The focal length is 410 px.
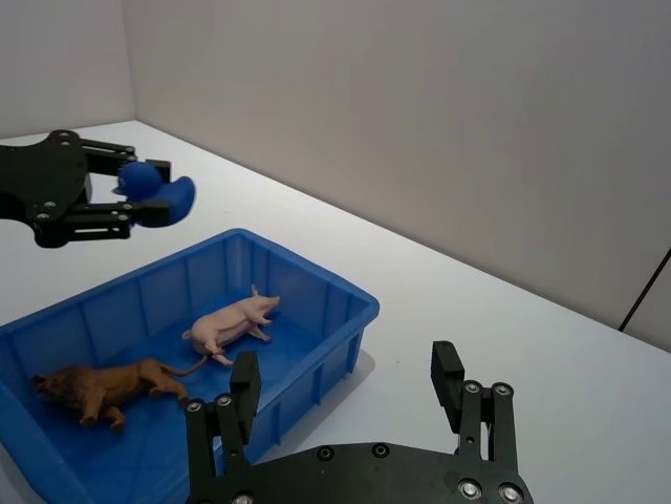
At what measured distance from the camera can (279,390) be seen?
0.853 ft

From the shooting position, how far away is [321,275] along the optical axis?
0.370 m

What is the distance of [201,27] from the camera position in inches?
26.51

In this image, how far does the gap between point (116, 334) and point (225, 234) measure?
0.432 feet

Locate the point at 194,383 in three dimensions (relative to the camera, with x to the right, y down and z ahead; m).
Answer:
(-0.113, 0.107, 0.336)

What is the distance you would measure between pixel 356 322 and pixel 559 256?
0.296 meters

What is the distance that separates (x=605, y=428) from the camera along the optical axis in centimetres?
34.6

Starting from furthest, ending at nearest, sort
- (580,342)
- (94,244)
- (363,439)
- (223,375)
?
(94,244)
(580,342)
(223,375)
(363,439)

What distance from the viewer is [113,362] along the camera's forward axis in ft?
1.121

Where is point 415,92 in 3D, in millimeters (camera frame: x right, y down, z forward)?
(103, -198, 510)

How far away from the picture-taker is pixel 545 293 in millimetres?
505

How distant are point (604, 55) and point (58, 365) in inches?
21.44

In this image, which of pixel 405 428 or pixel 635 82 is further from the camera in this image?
pixel 635 82

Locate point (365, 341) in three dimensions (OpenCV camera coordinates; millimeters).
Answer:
(32, 87, 405)

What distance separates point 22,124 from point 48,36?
15.8 cm

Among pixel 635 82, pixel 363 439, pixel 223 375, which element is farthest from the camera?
pixel 635 82

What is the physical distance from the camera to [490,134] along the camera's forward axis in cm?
47.6

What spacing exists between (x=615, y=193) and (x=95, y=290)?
495mm

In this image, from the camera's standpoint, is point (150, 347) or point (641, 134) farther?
point (641, 134)

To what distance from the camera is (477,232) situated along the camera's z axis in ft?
1.738

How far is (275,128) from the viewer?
0.664 metres

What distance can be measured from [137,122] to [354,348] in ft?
2.489

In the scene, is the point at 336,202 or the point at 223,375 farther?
the point at 336,202
